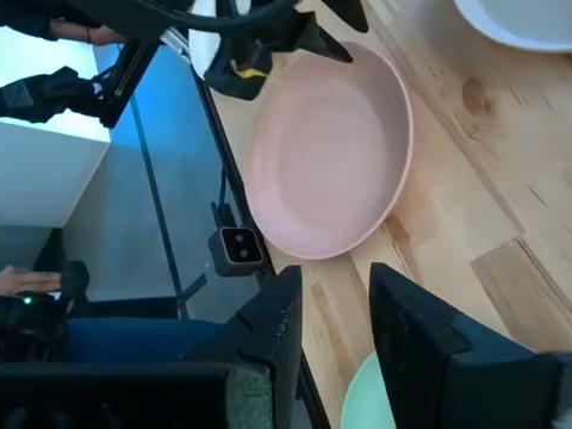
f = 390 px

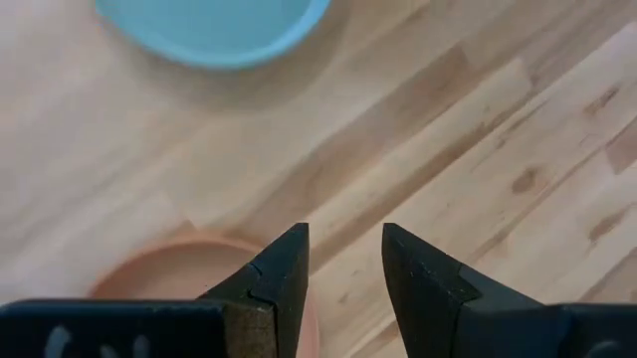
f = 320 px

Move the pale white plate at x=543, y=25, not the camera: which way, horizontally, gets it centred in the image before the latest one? Left.
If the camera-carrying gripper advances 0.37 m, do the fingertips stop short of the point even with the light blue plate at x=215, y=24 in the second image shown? No.
